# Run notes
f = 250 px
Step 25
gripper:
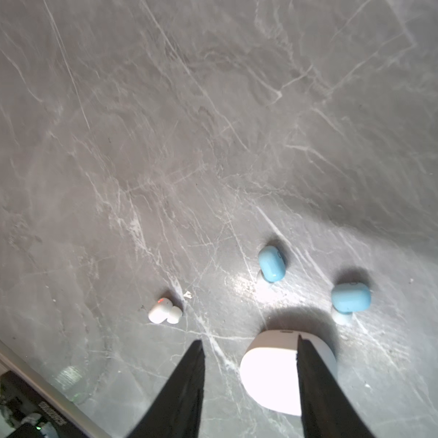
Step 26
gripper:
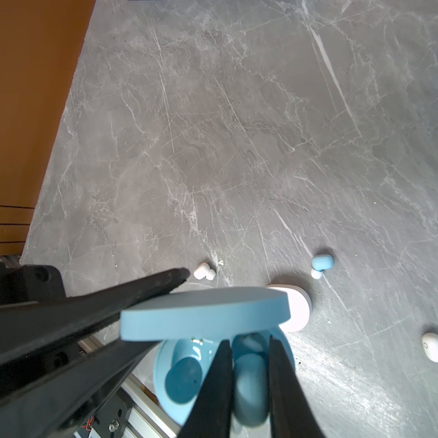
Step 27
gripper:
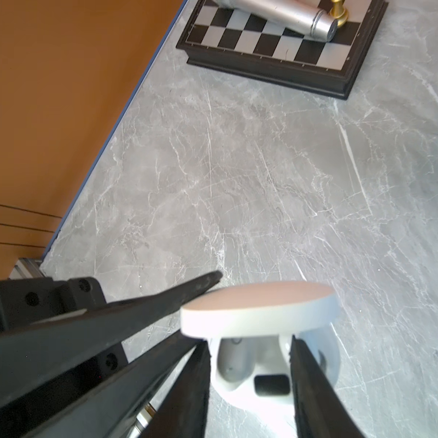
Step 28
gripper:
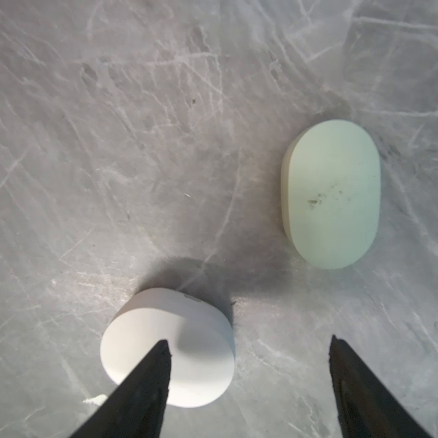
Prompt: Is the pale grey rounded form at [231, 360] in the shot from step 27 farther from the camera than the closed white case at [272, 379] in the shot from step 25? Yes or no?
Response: no

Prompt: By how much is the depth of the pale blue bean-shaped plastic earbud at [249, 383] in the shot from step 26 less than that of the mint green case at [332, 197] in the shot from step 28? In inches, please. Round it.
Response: 1 in

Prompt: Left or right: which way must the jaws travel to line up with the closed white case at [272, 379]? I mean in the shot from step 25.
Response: right

